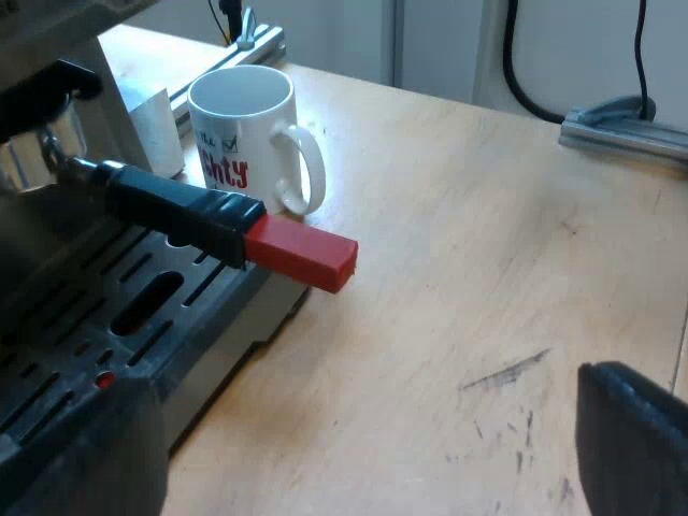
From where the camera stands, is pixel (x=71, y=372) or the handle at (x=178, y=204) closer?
handle at (x=178, y=204)

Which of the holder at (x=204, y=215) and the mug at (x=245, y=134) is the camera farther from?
mug

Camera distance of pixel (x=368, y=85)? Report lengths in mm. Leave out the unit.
697

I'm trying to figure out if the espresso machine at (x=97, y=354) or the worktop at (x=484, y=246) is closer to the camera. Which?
espresso machine

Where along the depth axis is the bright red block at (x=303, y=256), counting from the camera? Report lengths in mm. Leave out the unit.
274

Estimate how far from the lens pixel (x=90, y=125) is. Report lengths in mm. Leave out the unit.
410

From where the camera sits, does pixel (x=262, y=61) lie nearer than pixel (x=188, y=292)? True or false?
false

